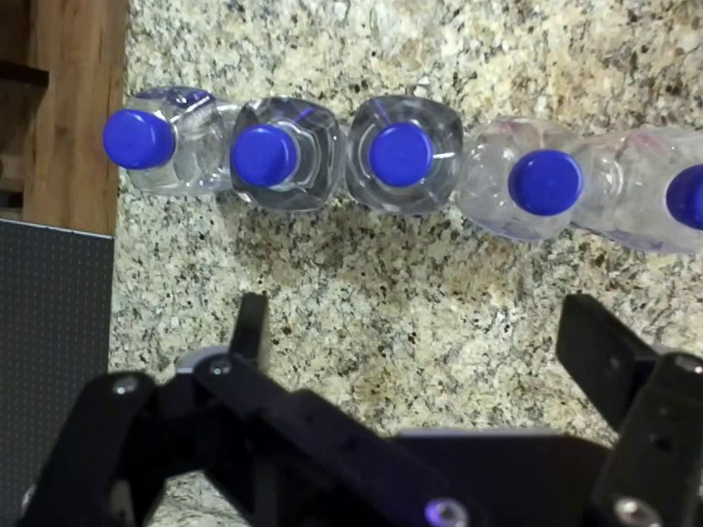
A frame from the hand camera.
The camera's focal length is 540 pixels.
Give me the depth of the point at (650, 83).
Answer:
400 mm.
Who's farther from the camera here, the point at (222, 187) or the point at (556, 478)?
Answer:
Looks like the point at (222, 187).
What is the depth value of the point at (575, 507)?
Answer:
Roughly 82 mm.
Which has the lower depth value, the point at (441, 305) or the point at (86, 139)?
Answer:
That would be the point at (441, 305).
